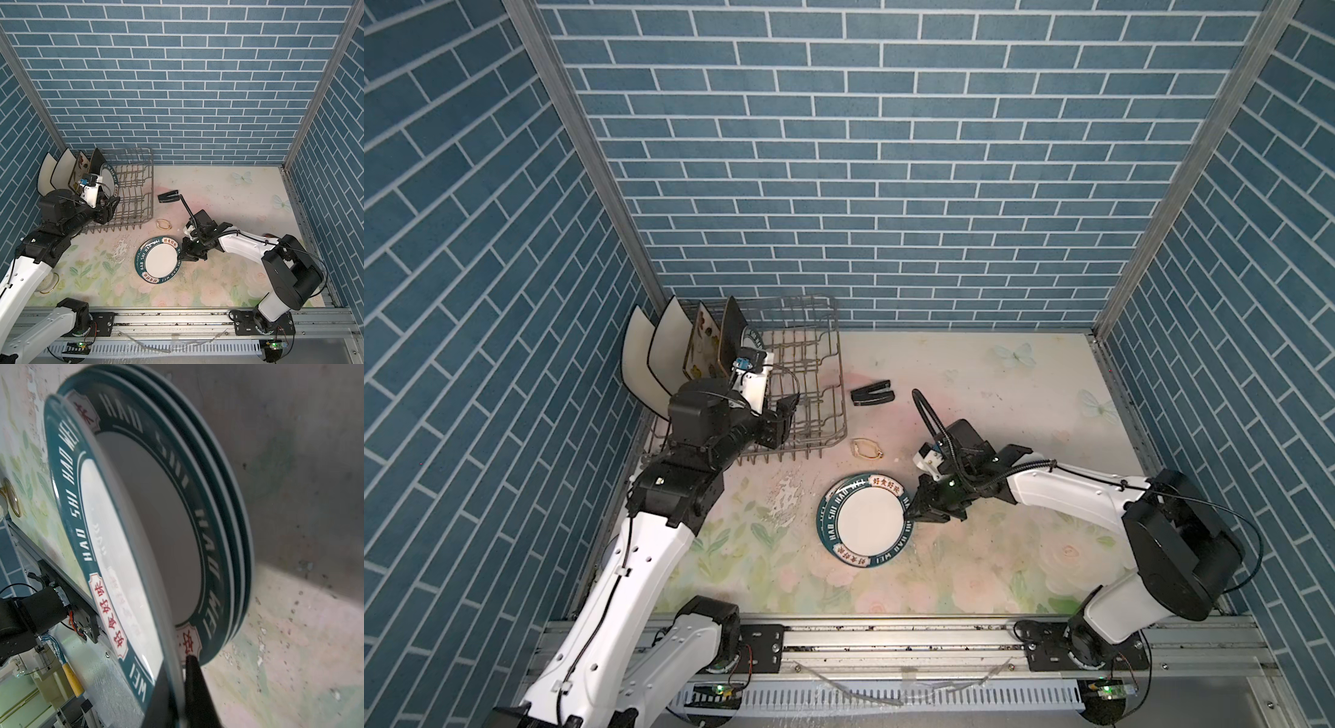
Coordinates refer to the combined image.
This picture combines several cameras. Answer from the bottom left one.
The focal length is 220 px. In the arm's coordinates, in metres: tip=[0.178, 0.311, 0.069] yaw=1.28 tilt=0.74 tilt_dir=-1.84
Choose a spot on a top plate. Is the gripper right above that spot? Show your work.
Top plate: pixel (96, 526)
Going straight down, the gripper lands at: (242, 593)
Gap right in the image ≈ -0.115 m
Gap up in the image ≈ 0.016 m
Image right, in the arm's axes = (cos(yaw), sin(yaw)) = (cos(1.28), sin(1.28)) = (0.287, 0.958)
Image up, in the arm's axes = (-sin(yaw), cos(yaw)) = (-0.958, 0.287)
Move = gap right × image right + gap up × image up = -0.115 × (0.287, 0.958) + 0.016 × (-0.958, 0.287) = (-0.048, -0.106) m
New position = tip + move = (0.178, 0.311) + (-0.048, -0.106) = (0.130, 0.205) m
Length of the move = √((-0.048)² + (-0.106)²) = 0.116 m
Lined up (within 0.02 m)? 0.116 ≥ 0.02, so no
